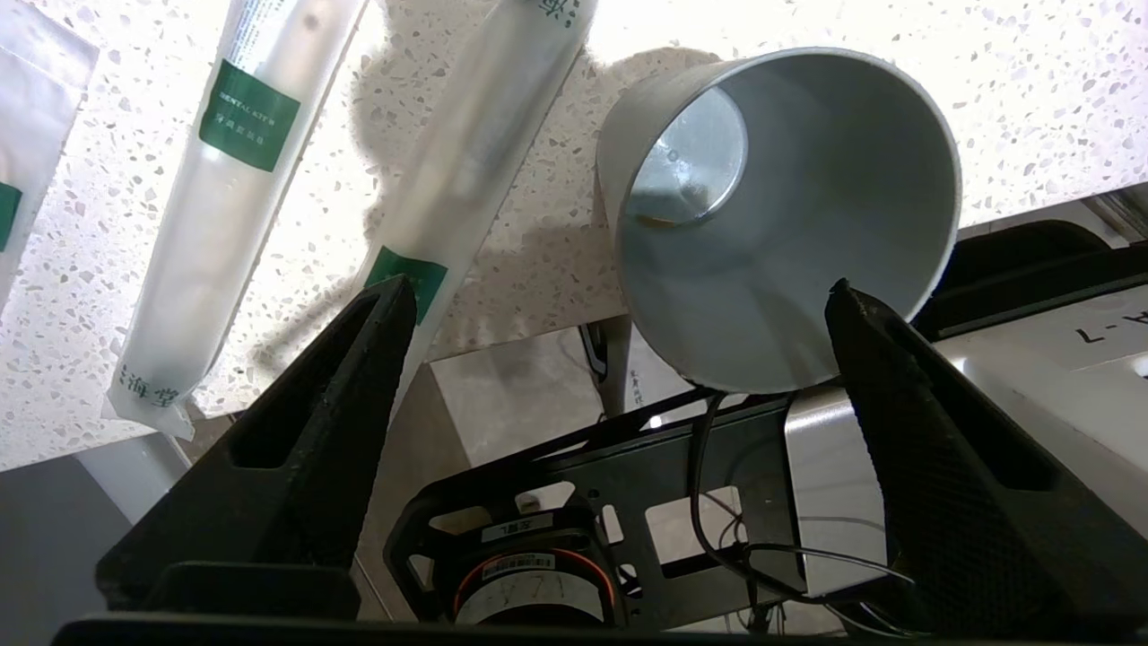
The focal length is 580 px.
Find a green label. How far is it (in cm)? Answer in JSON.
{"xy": [250, 117], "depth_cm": 19.6}
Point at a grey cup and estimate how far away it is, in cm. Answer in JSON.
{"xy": [781, 216], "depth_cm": 20.0}
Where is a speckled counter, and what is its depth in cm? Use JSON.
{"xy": [556, 260], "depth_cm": 24.4}
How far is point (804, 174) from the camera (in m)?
0.189
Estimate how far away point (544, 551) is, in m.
0.313
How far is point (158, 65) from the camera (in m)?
0.200
